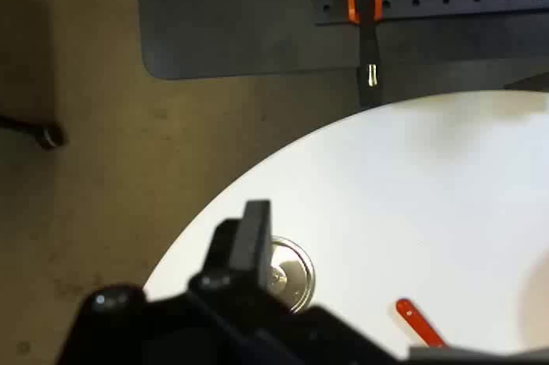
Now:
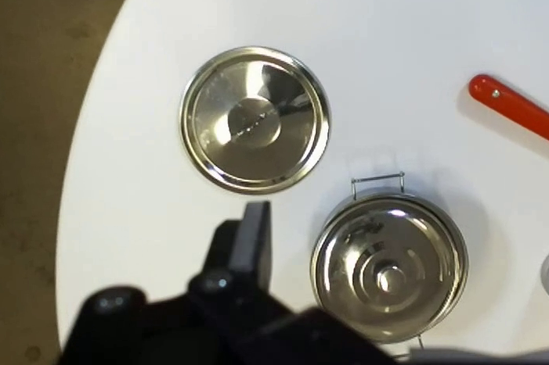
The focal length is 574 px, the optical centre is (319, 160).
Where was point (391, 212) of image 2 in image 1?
hidden
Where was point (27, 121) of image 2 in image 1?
[96, 164]
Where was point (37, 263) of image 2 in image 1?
[58, 278]
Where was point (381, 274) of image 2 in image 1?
out of view
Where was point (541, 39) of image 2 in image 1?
[451, 292]
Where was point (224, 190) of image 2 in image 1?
hidden
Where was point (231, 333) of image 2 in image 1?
on the gripper
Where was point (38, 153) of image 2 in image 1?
[95, 192]
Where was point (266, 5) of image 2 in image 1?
[306, 223]
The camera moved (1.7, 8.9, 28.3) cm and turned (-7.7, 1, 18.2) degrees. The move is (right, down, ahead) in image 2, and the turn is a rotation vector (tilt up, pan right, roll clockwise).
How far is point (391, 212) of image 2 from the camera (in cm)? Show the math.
Same point in image 1: hidden, so can't triangulate
Depth by eye ≈ 36.1 cm
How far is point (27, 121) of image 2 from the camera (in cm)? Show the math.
Same point in image 1: (96, 164)
Lens distortion: small
Without the rotation = (96, 164) rotated by (7.7, -1, -18.2) degrees = (85, 159)
Parallax in x = 85 − 27 = 58 px
Pixels from centre = 85 − 319 = -234 px
Depth = (focal length × move right − pixels from centre × move ahead) ÷ parallax = (574 × 1.7 − (-234) × 28.3) ÷ 58 = (975.8 − (-6622.2)) ÷ 58 = 7598 ÷ 58 = 131.0 cm
